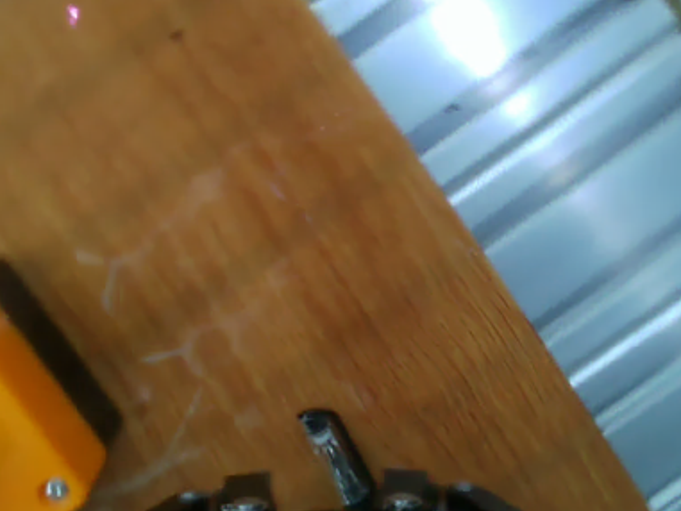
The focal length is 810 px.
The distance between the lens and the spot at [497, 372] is 26.7 cm.
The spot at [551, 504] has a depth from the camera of 27.0 cm.
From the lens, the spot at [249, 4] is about 25.7 cm away.
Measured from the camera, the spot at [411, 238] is 26.4 cm away.
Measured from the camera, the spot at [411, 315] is 26.4 cm away.
